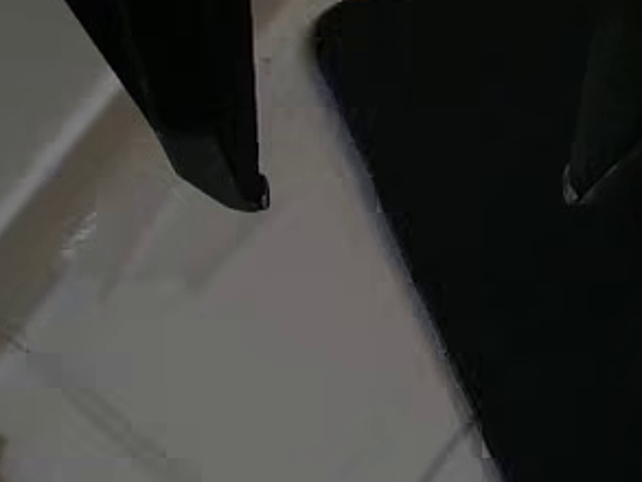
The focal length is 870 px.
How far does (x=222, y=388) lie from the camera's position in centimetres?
61.6

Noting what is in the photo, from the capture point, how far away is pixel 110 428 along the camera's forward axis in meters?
0.623

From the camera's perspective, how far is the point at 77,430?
626 mm

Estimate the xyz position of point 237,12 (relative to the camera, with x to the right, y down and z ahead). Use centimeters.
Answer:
(-0.8, -2.3, 8.8)

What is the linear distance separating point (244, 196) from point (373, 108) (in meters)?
0.549

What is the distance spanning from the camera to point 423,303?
59.1 centimetres

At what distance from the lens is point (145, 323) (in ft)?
2.114

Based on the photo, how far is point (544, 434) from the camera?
20.86 inches

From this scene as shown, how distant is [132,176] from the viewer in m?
0.671

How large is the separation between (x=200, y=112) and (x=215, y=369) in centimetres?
55.2

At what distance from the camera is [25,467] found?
24.41 inches

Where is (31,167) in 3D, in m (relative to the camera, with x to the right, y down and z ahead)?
(-0.201, -0.050, 0.615)

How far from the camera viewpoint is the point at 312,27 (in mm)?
685

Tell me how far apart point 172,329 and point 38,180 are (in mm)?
140

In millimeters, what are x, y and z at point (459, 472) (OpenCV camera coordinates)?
(89, 149, 550)
